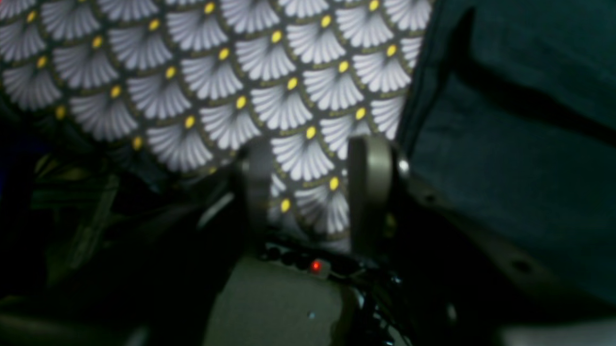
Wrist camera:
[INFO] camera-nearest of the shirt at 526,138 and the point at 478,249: the point at 478,249
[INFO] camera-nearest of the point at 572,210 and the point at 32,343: the point at 32,343
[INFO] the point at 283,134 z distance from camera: 5.8 in
